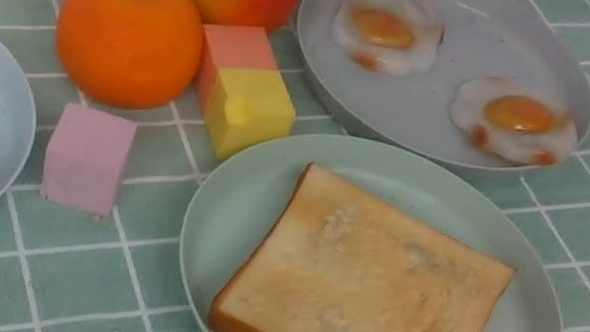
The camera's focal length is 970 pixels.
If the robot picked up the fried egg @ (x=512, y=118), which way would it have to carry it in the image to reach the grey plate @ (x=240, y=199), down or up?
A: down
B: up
A
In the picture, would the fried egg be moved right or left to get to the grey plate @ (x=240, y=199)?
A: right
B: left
B
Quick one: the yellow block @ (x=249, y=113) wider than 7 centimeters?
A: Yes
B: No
B
